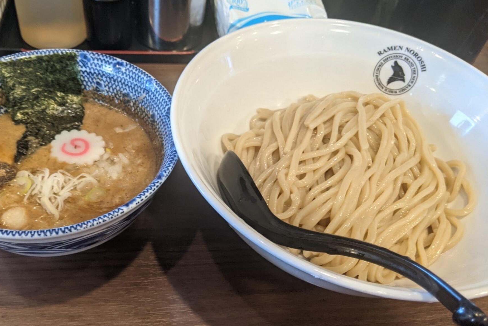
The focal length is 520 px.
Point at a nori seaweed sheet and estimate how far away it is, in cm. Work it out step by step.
Location: (42, 97)
Edge pixels: (38, 147), (45, 55)
Span in pixels = √((45 - 38)² + (147 - 55)²) = 92 px
Physical span ≈ 6.6 cm
Distance = focal length · physical span / span in pixels = 520 · 6.6 / 92 = 37.3 cm
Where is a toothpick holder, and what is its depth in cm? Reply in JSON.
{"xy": [108, 21], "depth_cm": 44.4}
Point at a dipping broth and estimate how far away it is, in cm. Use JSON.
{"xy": [79, 201], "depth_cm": 33.0}
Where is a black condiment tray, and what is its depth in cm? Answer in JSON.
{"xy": [133, 54], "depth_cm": 47.0}
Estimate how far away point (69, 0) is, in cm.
45.2
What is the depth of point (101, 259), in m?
0.327
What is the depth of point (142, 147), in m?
0.364
